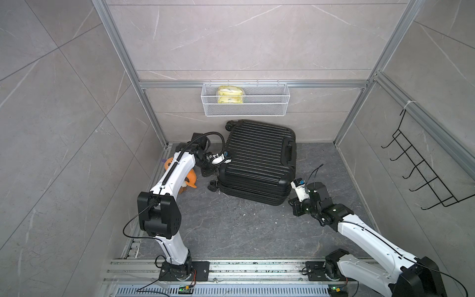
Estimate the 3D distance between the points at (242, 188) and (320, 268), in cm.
46.5
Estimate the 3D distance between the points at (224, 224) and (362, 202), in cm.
77.4
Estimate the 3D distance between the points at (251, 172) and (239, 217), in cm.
25.5
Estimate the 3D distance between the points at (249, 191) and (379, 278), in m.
0.533
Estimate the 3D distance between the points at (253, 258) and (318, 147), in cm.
80.6
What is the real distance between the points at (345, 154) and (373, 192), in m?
0.332
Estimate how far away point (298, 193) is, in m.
0.749
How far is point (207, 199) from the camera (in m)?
0.971
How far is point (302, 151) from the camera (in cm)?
118.7
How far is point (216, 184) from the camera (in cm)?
92.1
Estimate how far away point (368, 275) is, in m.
0.530
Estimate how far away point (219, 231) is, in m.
0.859
